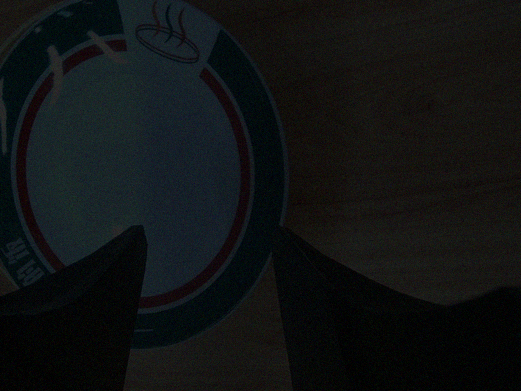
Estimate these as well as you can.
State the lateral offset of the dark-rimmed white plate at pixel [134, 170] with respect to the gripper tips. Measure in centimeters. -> 4.4 centimetres to the left
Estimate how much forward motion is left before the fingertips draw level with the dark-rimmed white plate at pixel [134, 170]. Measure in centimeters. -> 6.3 centimetres
